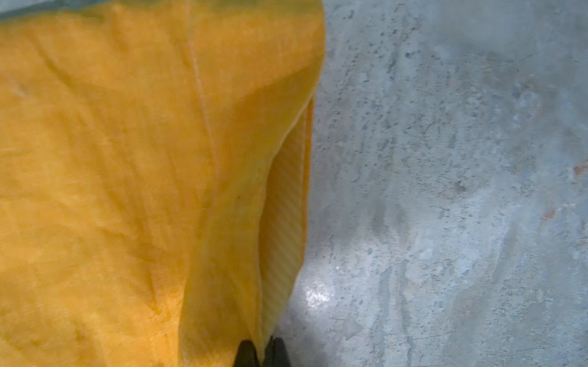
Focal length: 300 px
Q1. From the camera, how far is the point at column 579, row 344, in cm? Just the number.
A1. 18.3

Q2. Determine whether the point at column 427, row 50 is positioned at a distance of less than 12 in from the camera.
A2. Yes

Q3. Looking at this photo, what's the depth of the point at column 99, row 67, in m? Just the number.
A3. 0.104

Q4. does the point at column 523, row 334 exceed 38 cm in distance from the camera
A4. No

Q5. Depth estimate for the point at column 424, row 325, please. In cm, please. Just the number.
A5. 15.7

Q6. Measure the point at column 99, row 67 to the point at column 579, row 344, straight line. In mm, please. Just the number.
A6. 267

